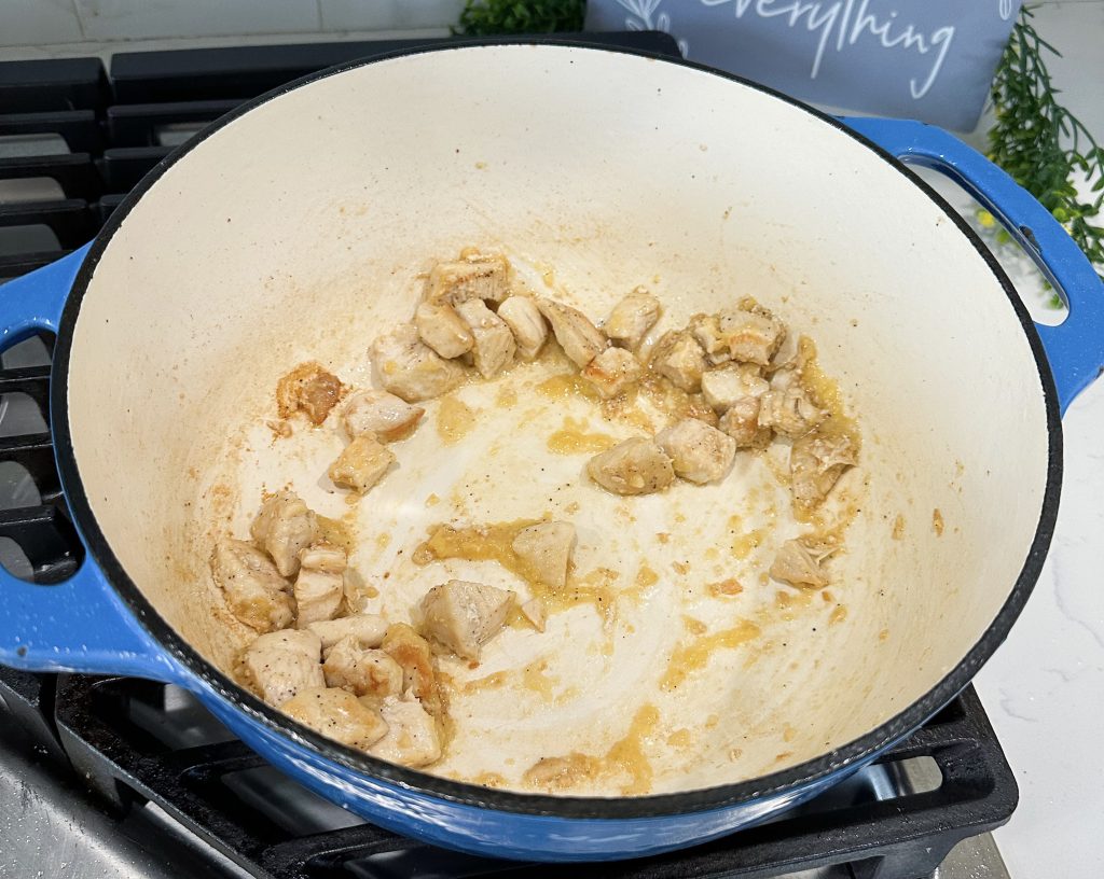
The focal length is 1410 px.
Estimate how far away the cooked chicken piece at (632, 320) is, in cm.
47.3
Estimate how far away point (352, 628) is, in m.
0.396
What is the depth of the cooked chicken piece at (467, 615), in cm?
39.8
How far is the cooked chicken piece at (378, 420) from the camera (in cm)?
44.8
